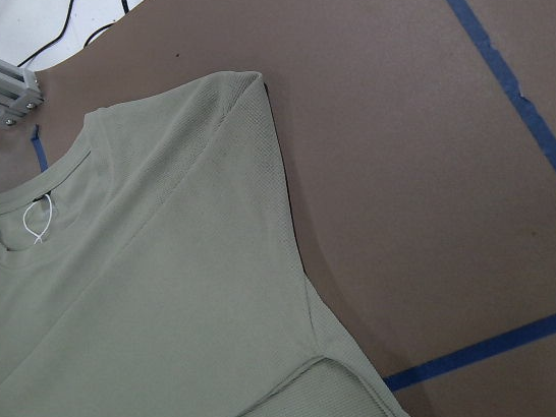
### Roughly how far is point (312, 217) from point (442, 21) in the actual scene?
Around 167 millimeters, point to point.

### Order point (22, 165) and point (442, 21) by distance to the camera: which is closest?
It's point (442, 21).

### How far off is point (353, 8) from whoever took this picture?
About 365 millimeters from the camera.

